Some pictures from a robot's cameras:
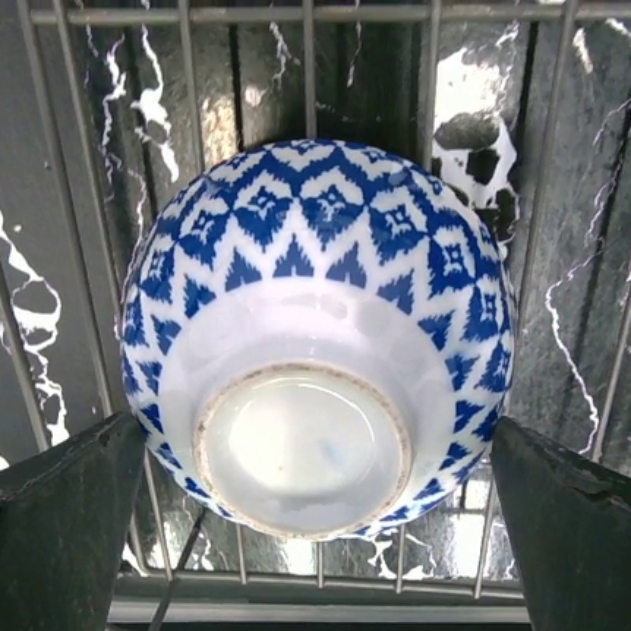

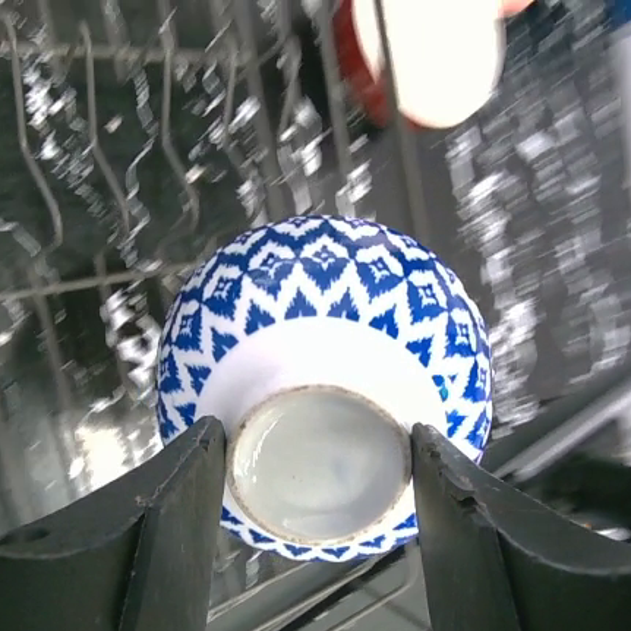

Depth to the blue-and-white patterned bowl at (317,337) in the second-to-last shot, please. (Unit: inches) about 4.6 inches
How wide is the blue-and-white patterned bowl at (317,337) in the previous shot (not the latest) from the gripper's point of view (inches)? about 3.8 inches
